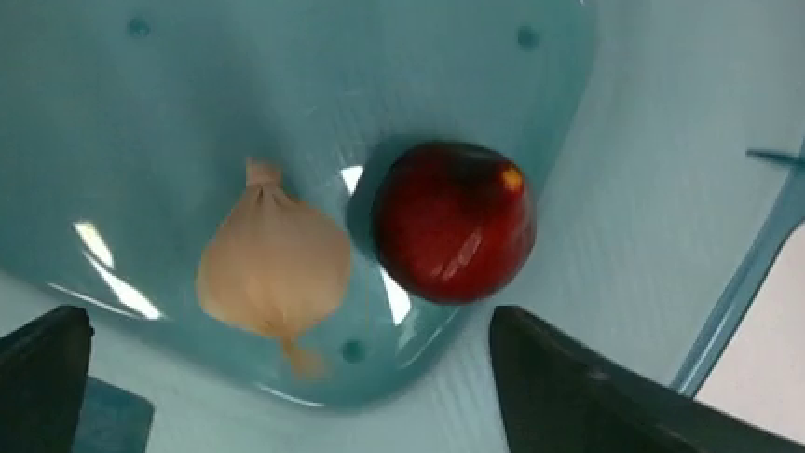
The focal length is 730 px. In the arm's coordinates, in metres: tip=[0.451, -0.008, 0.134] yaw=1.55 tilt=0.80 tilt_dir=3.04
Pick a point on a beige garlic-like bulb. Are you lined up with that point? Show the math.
Beige garlic-like bulb: at (274, 271)
Spot straight below the gripper: (269, 269)
Offset right in the picture: about 0.001 m
Offset up in the picture: about -0.001 m
Picture right, in the arm's axes = (cos(yaw), sin(yaw)) = (cos(1.55), sin(1.55)) = (0.021, 1.000)
Picture up, in the arm's axes = (-sin(yaw), cos(yaw)) = (-1.000, 0.021)
Move = offset right * picture right + offset up * picture up = 0.001 * (0.021, 1.000) + (-0.001) * (-1.000, 0.021) = (0.001, 0.001) m
Goal = tip + move = (0.451, -0.008) + (0.001, 0.001) = (0.452, -0.007) m
Distance to move = sqrt(0.001^2 + 0.001^2) = 0.001 m
Lined up (within 0.02 m)? 0.001 < 0.02, so yes
